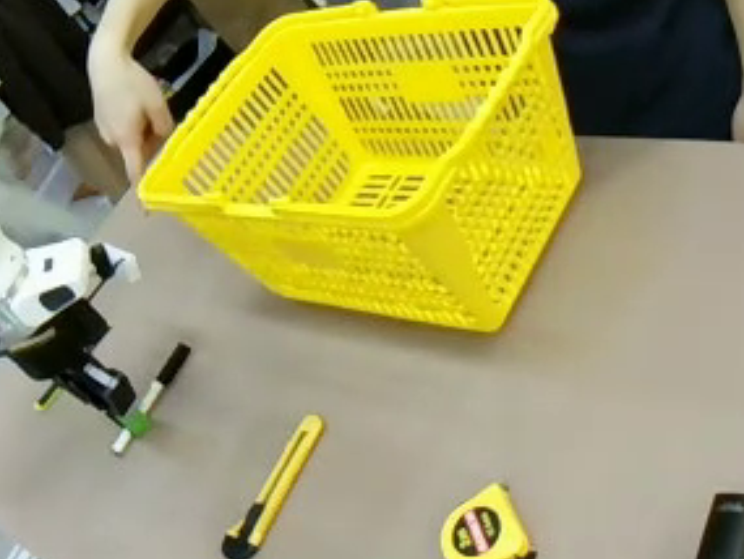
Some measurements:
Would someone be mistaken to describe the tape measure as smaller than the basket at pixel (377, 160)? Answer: no
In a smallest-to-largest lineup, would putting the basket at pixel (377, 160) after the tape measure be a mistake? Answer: no
